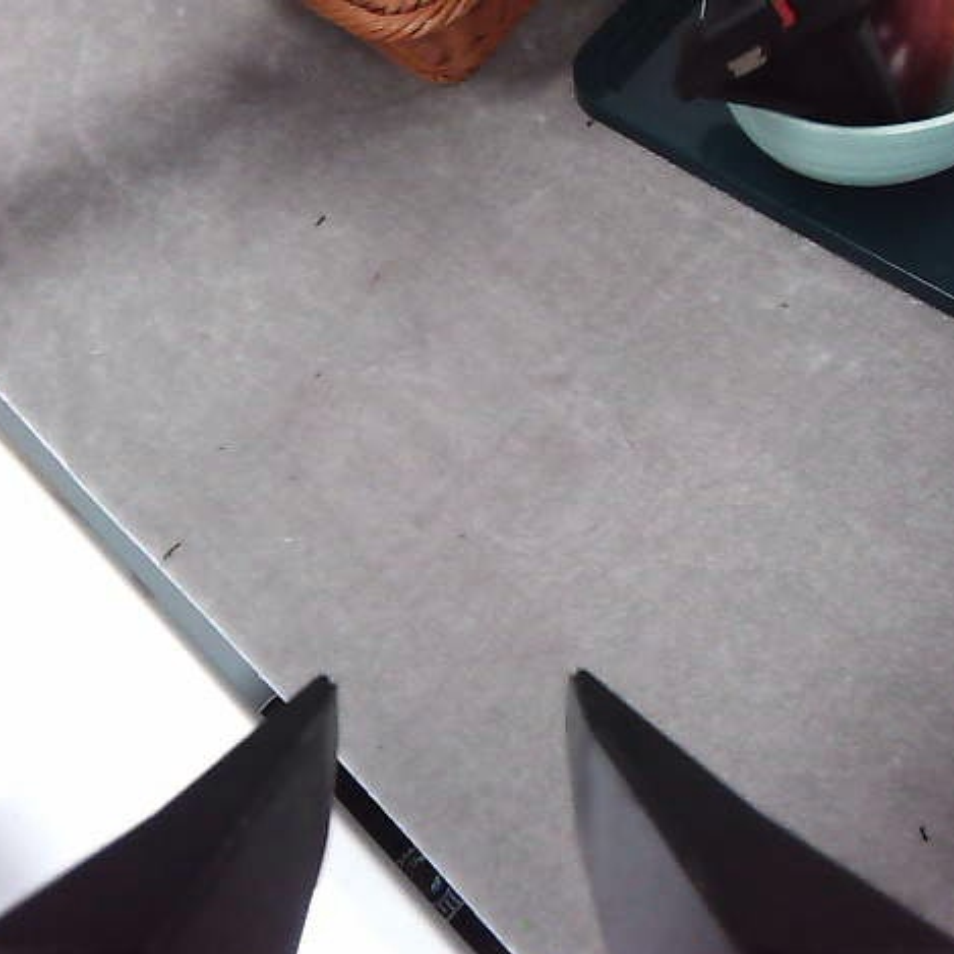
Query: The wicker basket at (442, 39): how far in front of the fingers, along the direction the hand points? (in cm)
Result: 30.4 centimeters.
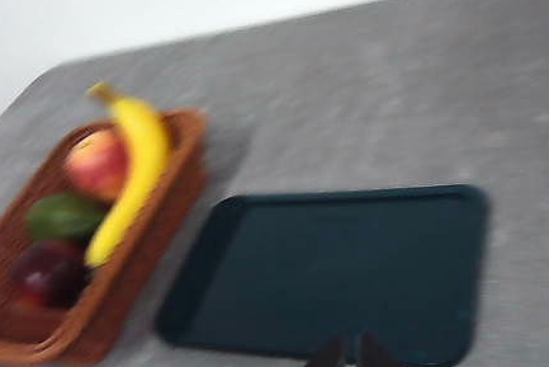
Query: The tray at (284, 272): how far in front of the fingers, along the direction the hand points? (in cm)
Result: 31.8 centimeters.
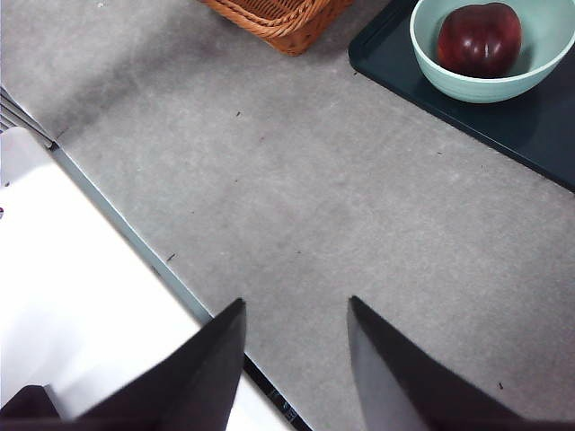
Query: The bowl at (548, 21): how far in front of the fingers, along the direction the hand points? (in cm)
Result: 24.6 centimeters.
